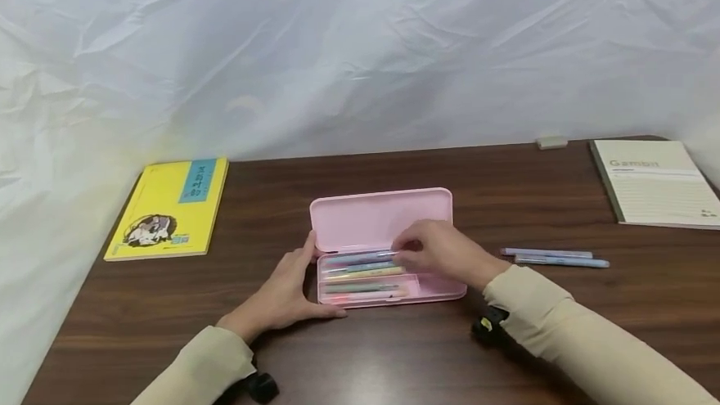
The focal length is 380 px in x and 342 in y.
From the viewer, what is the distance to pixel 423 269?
19.32 inches

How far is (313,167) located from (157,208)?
0.968ft

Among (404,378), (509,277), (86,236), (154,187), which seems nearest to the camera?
(509,277)

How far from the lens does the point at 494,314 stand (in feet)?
1.378

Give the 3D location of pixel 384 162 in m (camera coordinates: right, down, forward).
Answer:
(0.047, -0.087, 0.747)

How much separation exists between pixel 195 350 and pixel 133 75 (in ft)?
1.459

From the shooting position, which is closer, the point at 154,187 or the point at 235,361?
the point at 235,361

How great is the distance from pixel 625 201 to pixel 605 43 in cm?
25.9

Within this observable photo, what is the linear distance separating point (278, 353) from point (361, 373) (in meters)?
0.111

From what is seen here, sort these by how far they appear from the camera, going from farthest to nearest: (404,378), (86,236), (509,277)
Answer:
1. (86,236)
2. (404,378)
3. (509,277)

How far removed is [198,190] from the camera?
67.5cm

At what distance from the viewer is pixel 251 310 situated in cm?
45.8

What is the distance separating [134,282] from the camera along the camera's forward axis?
1.842ft

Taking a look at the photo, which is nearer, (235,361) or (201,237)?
(235,361)

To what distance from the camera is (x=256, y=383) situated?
42.1 centimetres

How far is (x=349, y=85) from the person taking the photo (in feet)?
1.960

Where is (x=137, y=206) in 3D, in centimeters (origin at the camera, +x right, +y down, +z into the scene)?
(-40.1, 0.8, 66.0)

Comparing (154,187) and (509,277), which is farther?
(154,187)

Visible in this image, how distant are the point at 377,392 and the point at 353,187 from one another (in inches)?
14.81

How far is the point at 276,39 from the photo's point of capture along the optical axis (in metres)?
0.531

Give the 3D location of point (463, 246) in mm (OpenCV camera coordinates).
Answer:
(122, 58, 454)

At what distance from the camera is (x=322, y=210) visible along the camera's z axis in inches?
21.41

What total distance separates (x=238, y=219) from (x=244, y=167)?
157mm
